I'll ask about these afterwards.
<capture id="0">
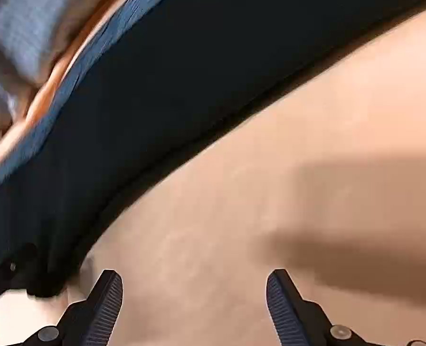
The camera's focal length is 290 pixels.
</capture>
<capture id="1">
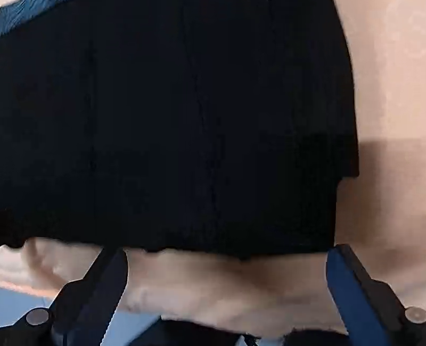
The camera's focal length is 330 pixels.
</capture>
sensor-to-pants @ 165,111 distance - 158 millimetres
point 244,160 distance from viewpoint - 148 millimetres
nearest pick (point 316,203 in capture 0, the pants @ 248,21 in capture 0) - point 316,203 in capture 0
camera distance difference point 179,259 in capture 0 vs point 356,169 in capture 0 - 54 millimetres
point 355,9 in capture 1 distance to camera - 187 millimetres
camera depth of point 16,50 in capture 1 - 198 millimetres
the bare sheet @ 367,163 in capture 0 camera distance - 136 millimetres
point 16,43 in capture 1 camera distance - 196 millimetres
